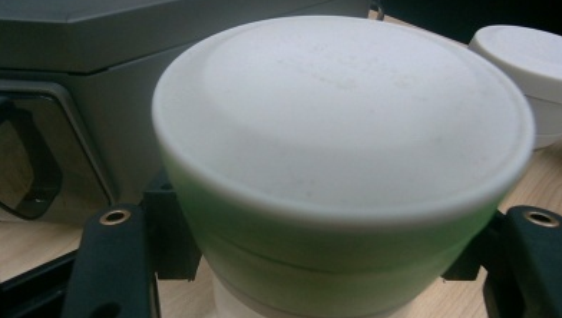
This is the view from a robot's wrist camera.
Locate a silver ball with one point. I don't see any silver ball in this image.
Find a white lid and give the pixel. (341, 113)
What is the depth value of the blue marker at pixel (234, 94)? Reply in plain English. The camera can't see the blue marker from here.
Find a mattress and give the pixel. I can't see the mattress here.
Looking at this photo, is the surface at (505, 301) farther from the camera than the surface at (449, 291)? No
